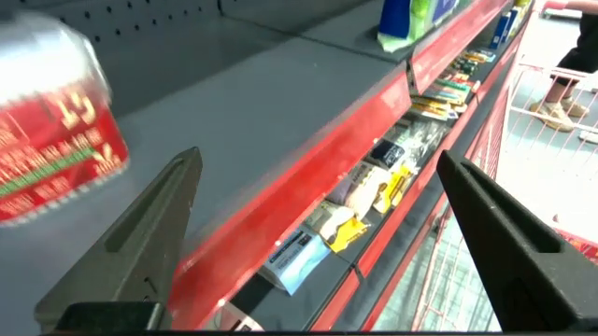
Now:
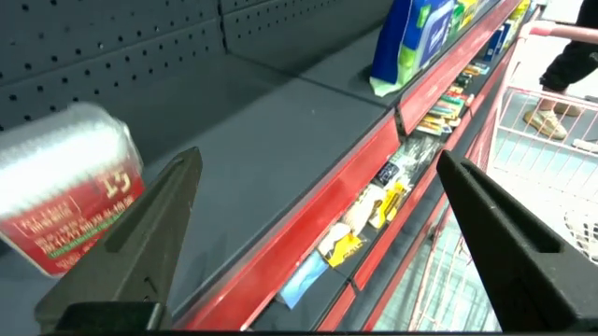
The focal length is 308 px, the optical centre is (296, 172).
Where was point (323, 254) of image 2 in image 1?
[325, 238]
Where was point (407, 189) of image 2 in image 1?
[414, 172]
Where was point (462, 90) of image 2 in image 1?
[467, 77]
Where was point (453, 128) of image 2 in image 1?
[459, 114]
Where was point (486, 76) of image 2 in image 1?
[492, 64]
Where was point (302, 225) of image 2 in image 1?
[303, 177]
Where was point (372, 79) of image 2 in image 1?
[380, 35]
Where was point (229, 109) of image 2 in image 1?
[222, 64]
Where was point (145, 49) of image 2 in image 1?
[130, 1]
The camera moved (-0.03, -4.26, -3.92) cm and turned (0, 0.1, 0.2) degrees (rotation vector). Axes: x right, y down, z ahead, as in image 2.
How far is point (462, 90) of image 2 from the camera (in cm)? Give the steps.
Same point in image 1: (467, 77)
Lens distortion: small
Without the rotation = (467, 77) rotated by (0, -0.1, -0.2) degrees = (466, 76)
Shift in y = 76 - 90 = -14 px
Pixels from centre = 76 - 172 = -96 px
Depth = (focal length × move down - pixels from centre × move ahead) / shift = (308 × (-4.26) - (-96) × (-3.92)) / (-14) = (-1312.08 - 376.32) / (-14) = -1688.4 / (-14) = 120.6 cm
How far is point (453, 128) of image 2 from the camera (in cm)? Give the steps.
Same point in image 1: (459, 114)
Lens distortion: small
Without the rotation = (459, 114) rotated by (0, -0.1, -0.2) degrees = (458, 113)
Shift in y = 113 - 128 = -15 px
Pixels from centre = 113 - 172 = -59 px
Depth = (focal length × move down - pixels from centre × move ahead) / shift = (308 × (-4.26) - (-59) × (-3.92)) / (-15) = (-1312.08 - 231.28) / (-15) = -1543.36 / (-15) = 102.9 cm
